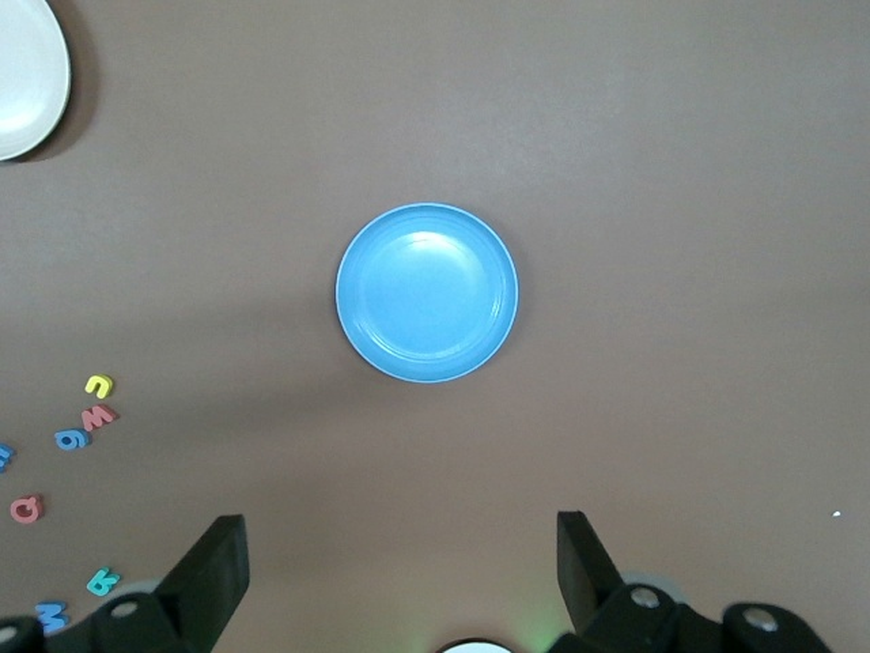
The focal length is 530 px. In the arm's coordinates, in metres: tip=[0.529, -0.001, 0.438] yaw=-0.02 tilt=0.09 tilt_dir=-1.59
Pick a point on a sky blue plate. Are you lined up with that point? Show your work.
Sky blue plate: pixel (427, 286)
Spot straight below the gripper: (424, 301)
Offset right in the image ≈ 0.004 m
Offset up in the image ≈ 0.017 m
Image right, in the arm's axes = (cos(yaw), sin(yaw)) = (cos(-0.02), sin(-0.02)) = (1.000, -0.020)
Image up, in the arm's axes = (-sin(yaw), cos(yaw)) = (0.020, 1.000)
Move = offset right * image right + offset up * image up = 0.004 * (1.000, -0.020) + 0.017 * (0.020, 1.000) = (0.004, 0.017) m
Target = tip + move = (0.529, -0.001) + (0.004, 0.017) = (0.533, 0.016) m
Length of the move = sqrt(0.004^2 + 0.017^2) = 0.017 m
Lined up (within 0.02 m)? 0.017 < 0.02, so yes
